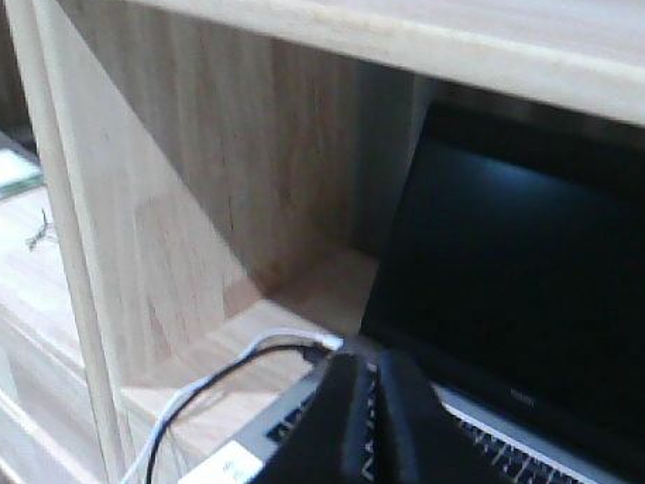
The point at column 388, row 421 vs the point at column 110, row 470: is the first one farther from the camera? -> no
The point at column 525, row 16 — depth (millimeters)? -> approx. 287 mm
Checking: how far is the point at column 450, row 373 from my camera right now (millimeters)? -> approx. 577 mm
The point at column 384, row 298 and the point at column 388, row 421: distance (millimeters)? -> approx. 513 mm
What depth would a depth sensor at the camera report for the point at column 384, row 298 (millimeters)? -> approx. 605 mm
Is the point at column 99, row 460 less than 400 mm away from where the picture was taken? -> no
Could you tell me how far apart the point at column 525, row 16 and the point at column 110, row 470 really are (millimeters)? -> approx. 516 mm
